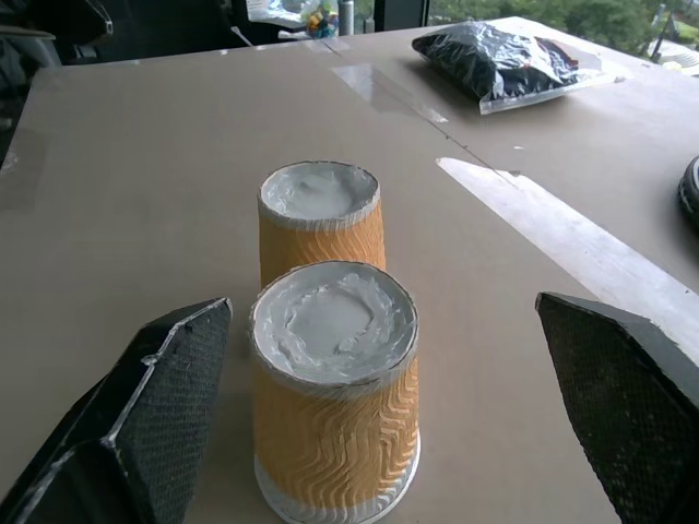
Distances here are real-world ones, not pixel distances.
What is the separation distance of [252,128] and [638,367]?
40.7 centimetres

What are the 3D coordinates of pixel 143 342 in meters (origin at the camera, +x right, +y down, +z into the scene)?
(-0.034, 0.014, 0.073)

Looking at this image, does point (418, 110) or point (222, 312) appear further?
point (418, 110)

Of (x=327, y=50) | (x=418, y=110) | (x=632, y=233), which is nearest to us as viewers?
(x=632, y=233)

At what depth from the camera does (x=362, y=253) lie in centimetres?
18.3

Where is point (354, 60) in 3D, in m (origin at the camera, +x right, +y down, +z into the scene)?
(0.013, -0.272, 0.580)

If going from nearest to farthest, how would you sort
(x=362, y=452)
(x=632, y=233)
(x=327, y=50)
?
(x=362, y=452) → (x=632, y=233) → (x=327, y=50)

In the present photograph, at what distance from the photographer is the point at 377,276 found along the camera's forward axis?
14.7 cm

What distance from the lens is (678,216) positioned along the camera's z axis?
0.301 meters

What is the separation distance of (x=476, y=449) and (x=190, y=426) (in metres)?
0.144

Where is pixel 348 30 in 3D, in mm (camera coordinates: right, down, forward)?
(13, -680, 1255)

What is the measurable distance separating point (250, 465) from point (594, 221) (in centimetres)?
27.1

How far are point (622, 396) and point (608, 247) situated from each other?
24.4cm

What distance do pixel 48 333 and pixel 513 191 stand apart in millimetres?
321

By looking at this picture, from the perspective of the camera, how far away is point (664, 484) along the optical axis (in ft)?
0.204

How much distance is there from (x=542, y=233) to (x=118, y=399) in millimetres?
285

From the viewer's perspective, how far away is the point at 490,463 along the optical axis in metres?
0.178

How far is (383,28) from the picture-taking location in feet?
3.836

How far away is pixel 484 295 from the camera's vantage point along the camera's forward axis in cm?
24.6

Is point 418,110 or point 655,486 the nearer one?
point 655,486

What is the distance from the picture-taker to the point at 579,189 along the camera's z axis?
1.081ft

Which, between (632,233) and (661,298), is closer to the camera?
(661,298)

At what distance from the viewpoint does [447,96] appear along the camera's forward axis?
0.479 m
